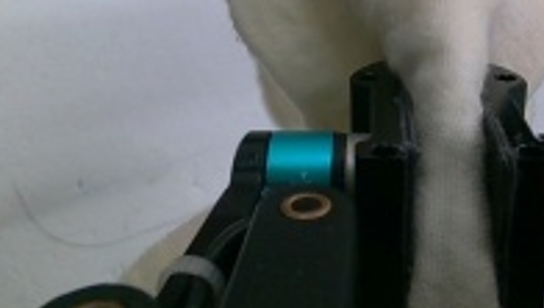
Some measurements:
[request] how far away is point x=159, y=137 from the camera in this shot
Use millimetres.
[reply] Its depth is about 287 millimeters.
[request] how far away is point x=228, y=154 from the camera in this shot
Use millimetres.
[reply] Its depth is about 299 millimeters.
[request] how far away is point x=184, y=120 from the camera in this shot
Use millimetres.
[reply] Its depth is about 296 millimeters.
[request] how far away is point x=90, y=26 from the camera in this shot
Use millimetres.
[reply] Its depth is about 296 millimeters.
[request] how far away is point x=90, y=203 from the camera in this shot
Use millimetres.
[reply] Its depth is about 262 millimeters.
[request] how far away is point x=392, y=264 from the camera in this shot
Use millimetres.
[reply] Its depth is about 83 millimeters.
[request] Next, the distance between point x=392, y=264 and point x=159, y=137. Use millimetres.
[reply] Roughly 216 millimeters in a straight line.
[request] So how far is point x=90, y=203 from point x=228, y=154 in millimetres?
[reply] Around 67 millimeters.
